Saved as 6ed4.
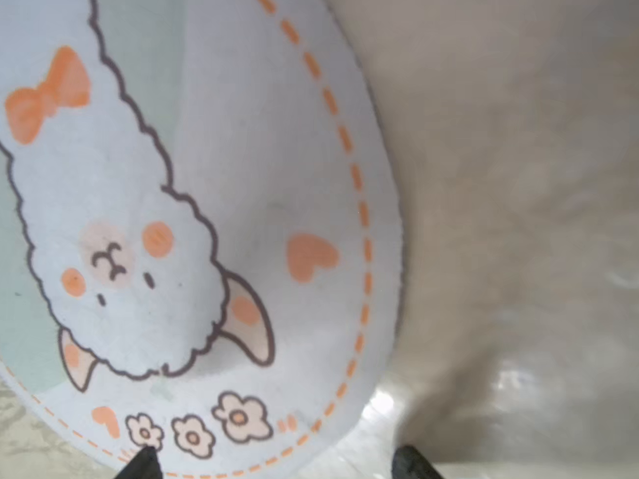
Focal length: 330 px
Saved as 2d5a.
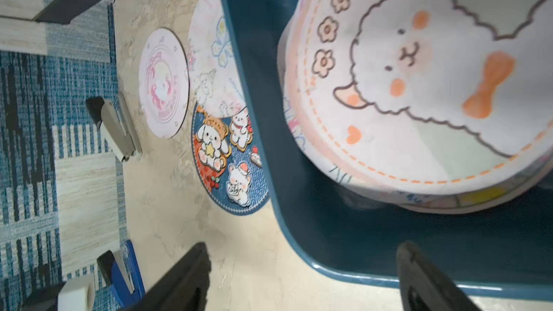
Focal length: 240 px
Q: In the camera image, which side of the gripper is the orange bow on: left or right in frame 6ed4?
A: left
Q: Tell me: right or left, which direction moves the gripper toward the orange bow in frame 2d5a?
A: right
